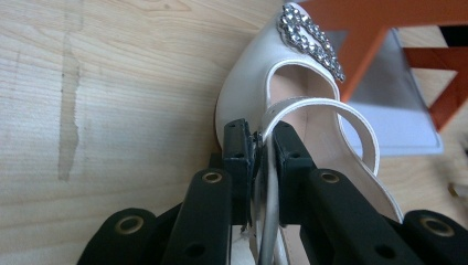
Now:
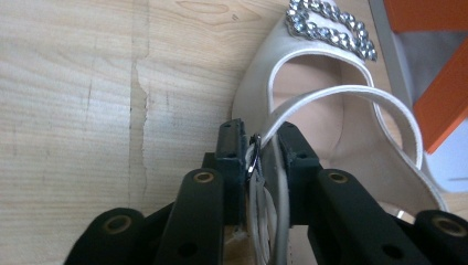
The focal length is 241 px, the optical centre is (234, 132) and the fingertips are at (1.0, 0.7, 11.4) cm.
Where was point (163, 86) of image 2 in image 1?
[96, 58]
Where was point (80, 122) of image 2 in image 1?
[6, 82]
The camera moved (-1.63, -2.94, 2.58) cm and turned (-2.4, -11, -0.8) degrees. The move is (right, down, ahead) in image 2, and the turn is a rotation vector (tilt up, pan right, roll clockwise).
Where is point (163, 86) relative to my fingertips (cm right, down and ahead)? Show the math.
Match in image 1: (96, 58)
Lens distortion: small
With the camera's turn undone = (96, 58) rotated by (2.4, 11, 0.8) degrees = (152, 52)
Disparity in y = 52 - 86 = -34 px
Pixels from centre = 52 - 132 = -80 px
Depth = (focal length * move down - pixels from centre * move ahead) / disparity = (241 * (-2.94) - (-80) * 2.58) / (-34) = (-708.54 - (-206.4)) / (-34) = -502.14 / (-34) = 14.8 cm
Right of the camera = (x - centre x) * depth / focal length = (163 - 234) * 14.8 / 241 = -4.4 cm
Down from the camera = (y - centre y) * depth / focal length = (86 - 132) * 14.8 / 241 = -2.8 cm
Offset = (right, down, depth) - fingertips = (-4.4, -2.8, 14.8) - (1.0, 0.7, 11.4) = (-5.4, -3.5, 3.4) cm
If I closed now, would that point be between the fingertips? no
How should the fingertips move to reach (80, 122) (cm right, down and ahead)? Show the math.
Match in image 1: (6, 82)
Lens distortion: small
With the camera's turn undone = (6, 82) rotated by (2.4, 11, 0.8) degrees = (80, 77)
Disparity in y = 77 - 122 = -45 px
Pixels from centre = 77 - 132 = -55 px
Depth = (focal length * move down - pixels from centre * move ahead) / disparity = (241 * (-2.94) - (-55) * 2.58) / (-45) = (-708.54 - (-141.9)) / (-45) = -566.64 / (-45) = 12.6 cm
Right of the camera ≈ -8.2 cm
Down from the camera ≈ -0.6 cm
Offset = (right, down, depth) - fingertips = (-8.2, -0.6, 12.6) - (1.0, 0.7, 11.4) = (-9.2, -1.3, 1.2) cm
If I closed now, would that point be between the fingertips? no
